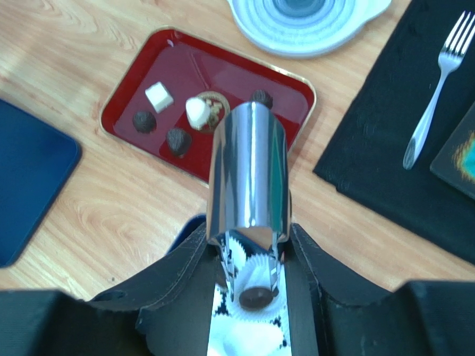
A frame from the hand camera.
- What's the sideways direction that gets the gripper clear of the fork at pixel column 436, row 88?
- Left.
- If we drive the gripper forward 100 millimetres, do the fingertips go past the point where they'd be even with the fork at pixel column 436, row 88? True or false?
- False.
